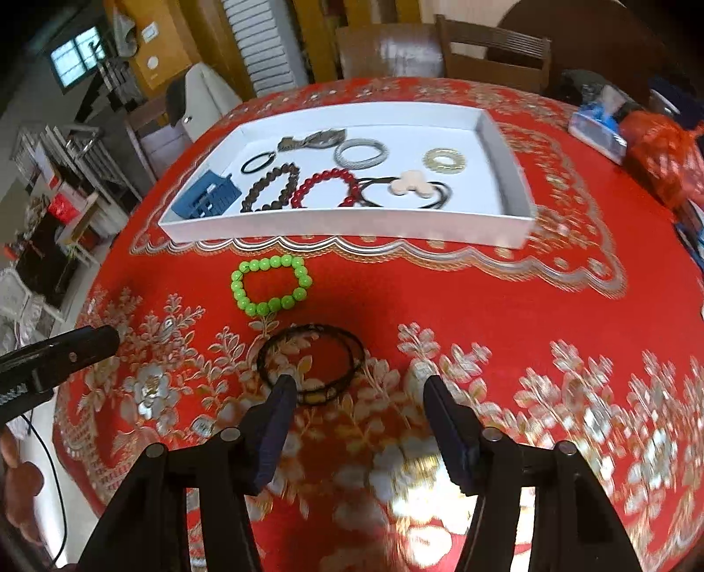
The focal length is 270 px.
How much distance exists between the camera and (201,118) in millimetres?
618

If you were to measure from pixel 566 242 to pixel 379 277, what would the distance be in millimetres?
166

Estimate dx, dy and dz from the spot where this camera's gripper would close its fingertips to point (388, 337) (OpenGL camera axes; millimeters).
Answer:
(19, 21, -32)

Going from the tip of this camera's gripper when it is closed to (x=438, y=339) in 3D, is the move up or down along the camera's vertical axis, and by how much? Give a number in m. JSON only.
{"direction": "up", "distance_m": 0.020}

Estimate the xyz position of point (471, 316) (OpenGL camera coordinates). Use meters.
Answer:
(0.072, -0.002, -0.159)

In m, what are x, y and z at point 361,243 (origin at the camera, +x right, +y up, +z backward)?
(0.004, 0.051, -0.197)

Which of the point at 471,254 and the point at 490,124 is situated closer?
the point at 471,254

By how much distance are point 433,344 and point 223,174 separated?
0.320m

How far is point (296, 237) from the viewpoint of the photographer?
0.211 metres

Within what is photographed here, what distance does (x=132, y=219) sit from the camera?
1.019 ft

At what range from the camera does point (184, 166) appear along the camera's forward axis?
349mm

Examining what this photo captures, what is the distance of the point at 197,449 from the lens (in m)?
0.071

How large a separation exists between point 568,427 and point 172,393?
0.890 feet

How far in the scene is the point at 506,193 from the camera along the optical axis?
0.194m

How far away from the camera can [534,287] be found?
0.523 ft

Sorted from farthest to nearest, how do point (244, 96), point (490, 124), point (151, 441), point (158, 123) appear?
point (244, 96)
point (158, 123)
point (490, 124)
point (151, 441)

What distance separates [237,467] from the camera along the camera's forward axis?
6.7cm

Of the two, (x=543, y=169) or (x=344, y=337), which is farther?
(x=543, y=169)

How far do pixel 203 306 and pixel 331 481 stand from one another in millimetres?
161

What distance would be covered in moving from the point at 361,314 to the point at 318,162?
0.187m

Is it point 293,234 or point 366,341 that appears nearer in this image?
point 366,341

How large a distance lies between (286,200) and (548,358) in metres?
0.240

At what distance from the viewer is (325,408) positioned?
14.7 centimetres

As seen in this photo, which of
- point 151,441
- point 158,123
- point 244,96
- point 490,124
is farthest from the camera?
point 244,96

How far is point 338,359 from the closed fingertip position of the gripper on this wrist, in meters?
0.033

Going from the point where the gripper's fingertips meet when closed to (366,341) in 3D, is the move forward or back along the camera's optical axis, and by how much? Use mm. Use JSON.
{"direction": "forward", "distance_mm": 33}

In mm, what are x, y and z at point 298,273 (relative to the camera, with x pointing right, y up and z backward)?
(-39, 27, -184)
